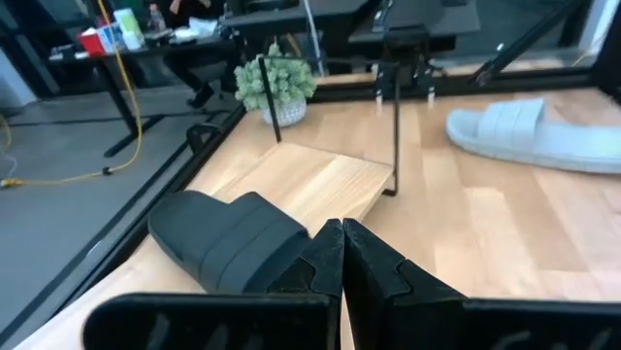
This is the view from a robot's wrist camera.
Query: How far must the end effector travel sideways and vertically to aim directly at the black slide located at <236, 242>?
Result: 7.8 centimeters to the left / 9.2 centimeters down
